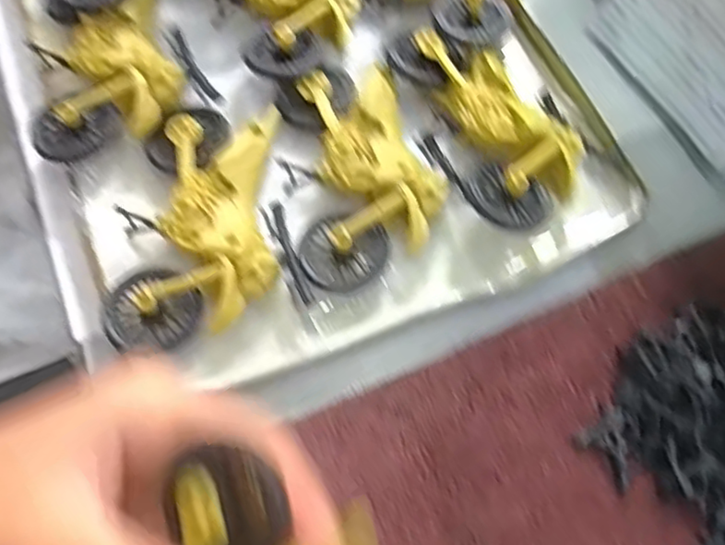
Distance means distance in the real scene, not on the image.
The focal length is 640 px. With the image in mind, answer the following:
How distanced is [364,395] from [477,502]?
0.059m

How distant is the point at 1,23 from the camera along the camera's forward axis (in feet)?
1.080

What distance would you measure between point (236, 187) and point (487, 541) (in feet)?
0.572

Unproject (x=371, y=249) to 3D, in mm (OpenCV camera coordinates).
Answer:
(4, -9, 268)

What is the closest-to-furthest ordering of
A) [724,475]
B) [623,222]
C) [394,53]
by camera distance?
[724,475] < [623,222] < [394,53]

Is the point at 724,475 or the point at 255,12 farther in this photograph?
the point at 255,12

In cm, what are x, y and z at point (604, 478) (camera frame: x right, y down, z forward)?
(9.4, 8.0, 24.9)

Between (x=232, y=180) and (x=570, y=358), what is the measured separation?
16.2cm

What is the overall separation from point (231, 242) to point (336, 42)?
0.122 meters

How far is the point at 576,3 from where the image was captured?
0.334m

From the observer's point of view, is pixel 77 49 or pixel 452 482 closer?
pixel 452 482

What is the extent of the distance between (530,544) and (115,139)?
24.0 cm

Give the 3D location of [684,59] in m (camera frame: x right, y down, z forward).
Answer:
(0.151, -0.100, 0.300)

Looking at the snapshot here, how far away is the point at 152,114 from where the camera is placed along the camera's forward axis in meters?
0.287

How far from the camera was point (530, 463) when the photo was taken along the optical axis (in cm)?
25.1

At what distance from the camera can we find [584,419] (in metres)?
0.257

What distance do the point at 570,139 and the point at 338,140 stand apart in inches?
4.08

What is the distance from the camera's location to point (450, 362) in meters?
0.266

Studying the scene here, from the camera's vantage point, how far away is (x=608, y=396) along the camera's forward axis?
0.854 feet

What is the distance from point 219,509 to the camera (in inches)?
5.94

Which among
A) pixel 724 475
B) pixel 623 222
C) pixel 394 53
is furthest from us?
pixel 394 53

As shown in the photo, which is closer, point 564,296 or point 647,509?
point 647,509

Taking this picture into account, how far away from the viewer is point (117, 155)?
0.286 m
